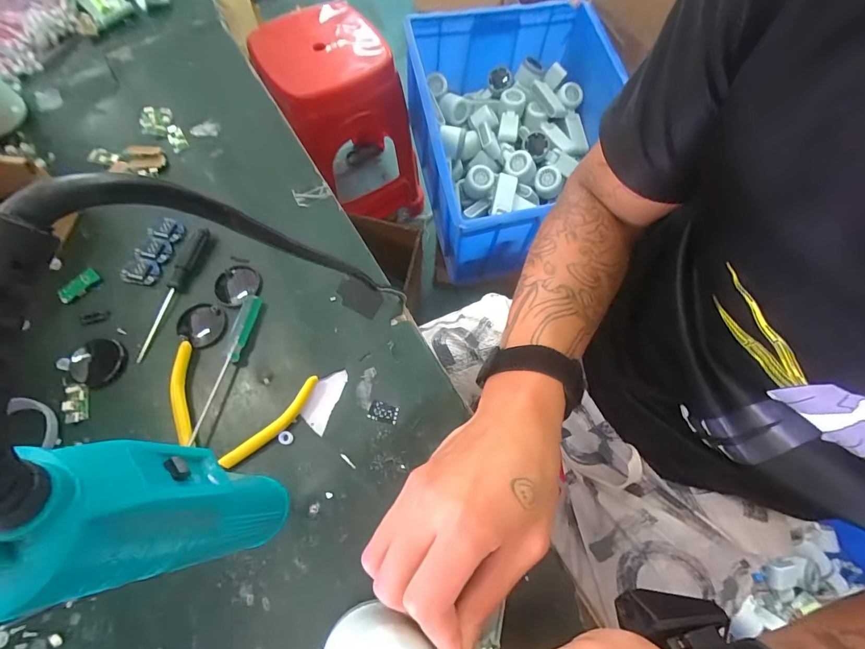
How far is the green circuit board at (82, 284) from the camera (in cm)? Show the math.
Opposite edges: (60, 300), (97, 272)
Real span parallel to the image plane ≈ 3.9 cm
Span in the image = √((97 - 60)² + (300 - 272)²) = 46 px
Focal length ≈ 420 px
Depth = focal length · real span / span in the image = 420 · 3.9 / 46 = 35.6 cm
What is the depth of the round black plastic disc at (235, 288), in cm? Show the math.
Opposite edges: (214, 286), (262, 286)
Real span parallel to the image plane ≈ 4.0 cm
Span in the image = 262 - 214 = 48 px
Depth = focal length · real span / span in the image = 420 · 4.0 / 48 = 35.0 cm
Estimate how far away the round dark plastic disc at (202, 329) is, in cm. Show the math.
Opposite edges: (176, 326), (227, 326)
Real span parallel to the image plane ≈ 4.0 cm
Span in the image = 227 - 176 = 51 px
Depth = focal length · real span / span in the image = 420 · 4.0 / 51 = 32.9 cm
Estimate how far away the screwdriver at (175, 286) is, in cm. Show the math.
Opposite edges: (209, 231), (135, 361)
Real span parallel to the image plane ≈ 12.0 cm
Span in the image = √((209 - 135)² + (361 - 231)²) = 150 px
Depth = focal length · real span / span in the image = 420 · 12.0 / 150 = 33.6 cm
